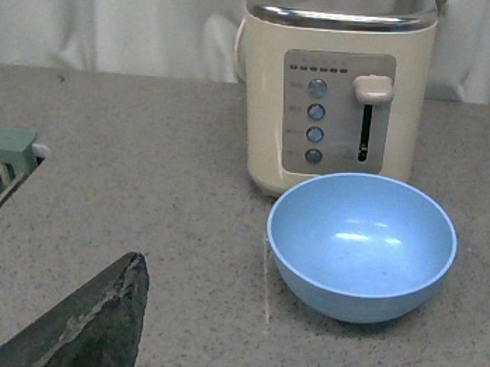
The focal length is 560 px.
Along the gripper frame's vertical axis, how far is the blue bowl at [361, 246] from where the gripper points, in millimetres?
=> 217 mm down
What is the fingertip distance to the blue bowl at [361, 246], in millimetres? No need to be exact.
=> about 362 mm
